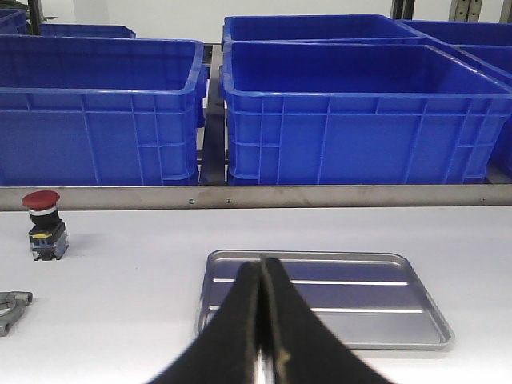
Query: Starting from the current fingertip position, how should the arm move in the gripper frame to reach the shallow silvery-grey ribbed metal tray seen at (x=370, y=298)?
Result: Looks like 4.7 inches to the right, 7.4 inches down and 9.9 inches forward.
